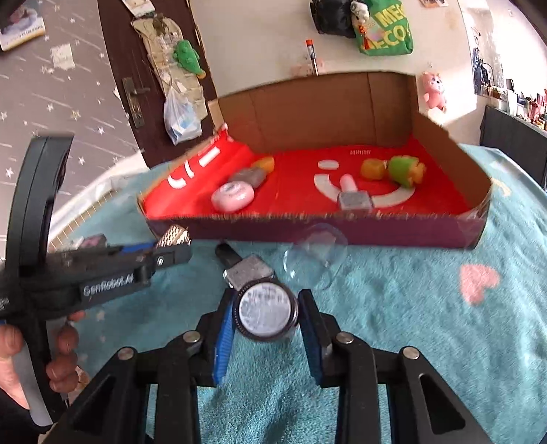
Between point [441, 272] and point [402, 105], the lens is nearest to point [441, 272].
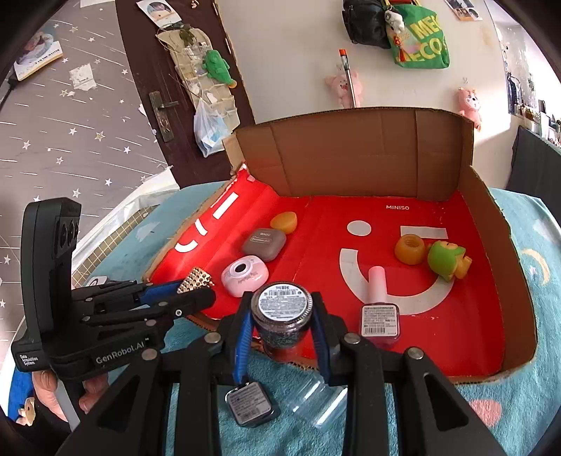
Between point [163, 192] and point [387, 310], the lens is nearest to point [387, 310].
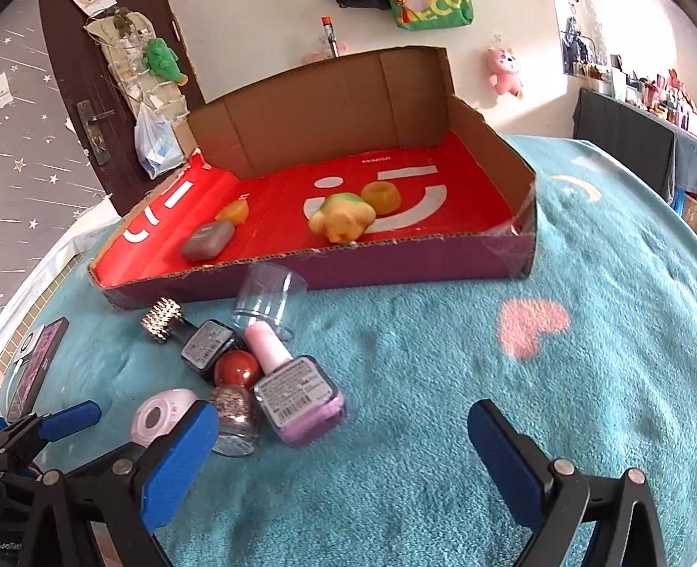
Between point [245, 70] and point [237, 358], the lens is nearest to point [237, 358].
